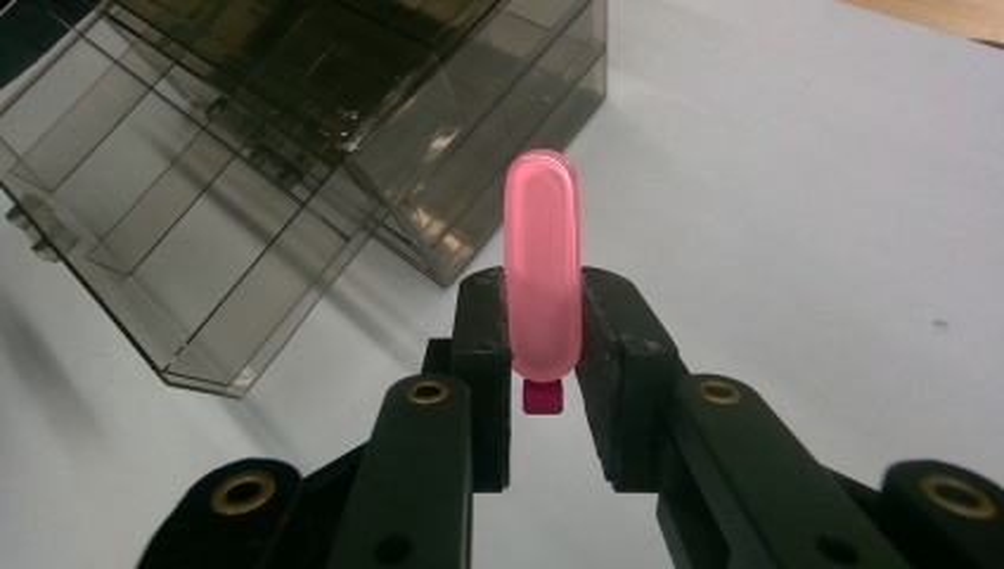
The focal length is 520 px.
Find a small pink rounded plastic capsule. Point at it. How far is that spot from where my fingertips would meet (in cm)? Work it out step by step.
Where the fingertips would meet: at (541, 314), depth ≈ 11.2 cm
Small pink rounded plastic capsule: at (533, 283), depth ≈ 9.0 cm
Ahead = object depth - fingertip depth = 9.0 - 11.2 = -2.2 cm
Right of the fingertips ≈ -0.3 cm
Down from the fingertips ≈ -0.7 cm
Straight-line distance = √(ahead² + right² + down²) = √((-2.2)² + (-0.3)² + (-0.7)²) = 2.3 cm
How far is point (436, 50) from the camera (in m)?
0.162
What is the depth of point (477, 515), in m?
0.204
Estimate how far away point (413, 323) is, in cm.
24.2
